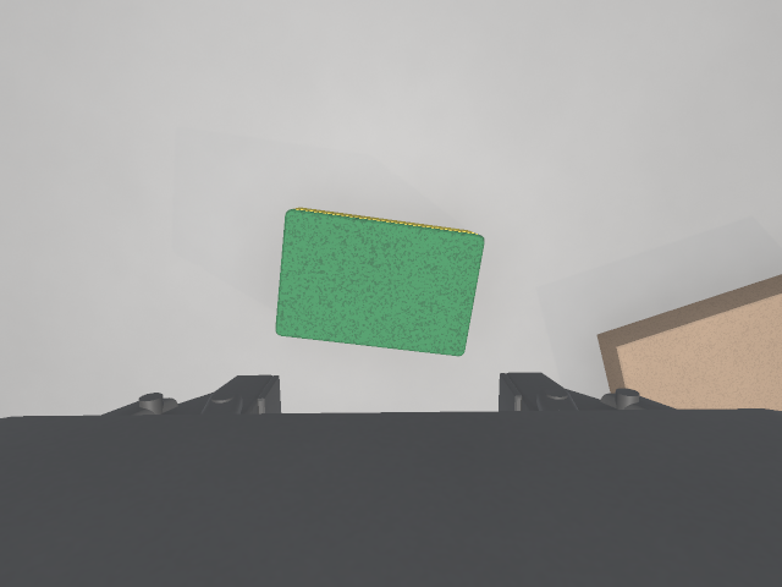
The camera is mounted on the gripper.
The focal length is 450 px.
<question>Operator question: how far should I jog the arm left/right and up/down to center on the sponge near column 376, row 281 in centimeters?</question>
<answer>0.6 centimeters left and 1.6 centimeters up</answer>
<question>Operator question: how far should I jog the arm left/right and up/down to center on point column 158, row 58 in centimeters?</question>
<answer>11.5 centimeters left and 12.5 centimeters up</answer>
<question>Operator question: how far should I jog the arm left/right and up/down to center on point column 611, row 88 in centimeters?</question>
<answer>11.8 centimeters right and 11.4 centimeters up</answer>
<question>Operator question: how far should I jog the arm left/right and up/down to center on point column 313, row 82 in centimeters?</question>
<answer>3.9 centimeters left and 11.5 centimeters up</answer>
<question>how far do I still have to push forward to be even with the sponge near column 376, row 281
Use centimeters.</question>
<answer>Approx. 11.2 centimeters</answer>
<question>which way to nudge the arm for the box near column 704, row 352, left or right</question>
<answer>Right</answer>
